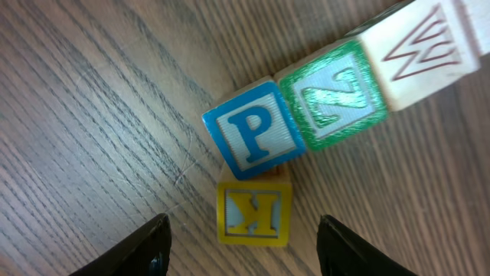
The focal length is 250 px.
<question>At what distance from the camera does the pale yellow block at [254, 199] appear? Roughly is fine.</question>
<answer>That's 4 inches.</answer>
